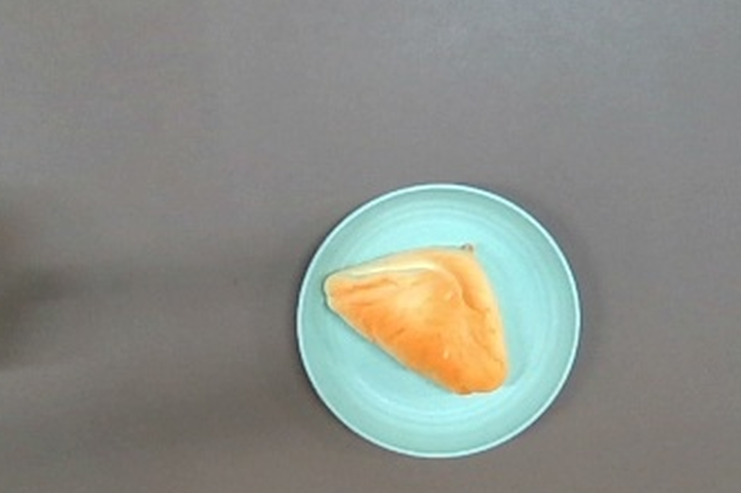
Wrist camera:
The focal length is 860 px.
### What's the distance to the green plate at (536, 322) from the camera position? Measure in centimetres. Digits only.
61.8

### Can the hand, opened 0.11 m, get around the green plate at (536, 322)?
no

